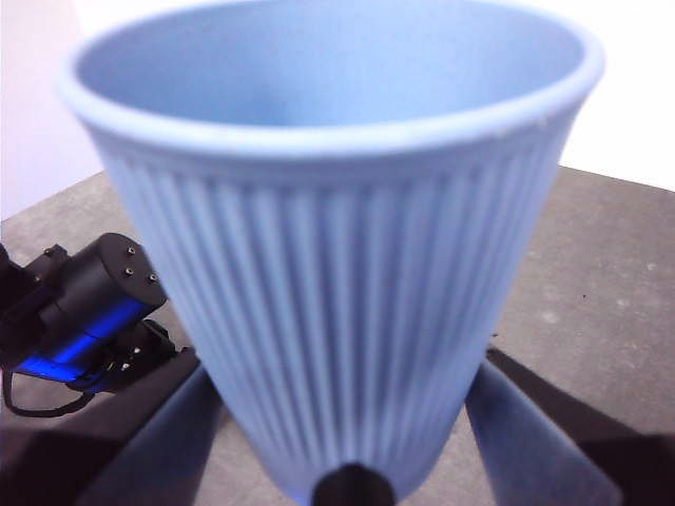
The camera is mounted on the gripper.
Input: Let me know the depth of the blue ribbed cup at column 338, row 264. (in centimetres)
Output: Its depth is about 5.8 cm.
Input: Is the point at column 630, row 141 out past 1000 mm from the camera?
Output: no
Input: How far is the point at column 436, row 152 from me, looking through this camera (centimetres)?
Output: That's 4.9 cm.
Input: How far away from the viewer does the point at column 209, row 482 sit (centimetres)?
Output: 41.7 cm, roughly.
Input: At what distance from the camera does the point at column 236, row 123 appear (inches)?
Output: Looks like 4.0 in.
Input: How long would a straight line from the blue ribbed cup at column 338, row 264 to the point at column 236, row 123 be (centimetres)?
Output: They're about 5.6 cm apart.
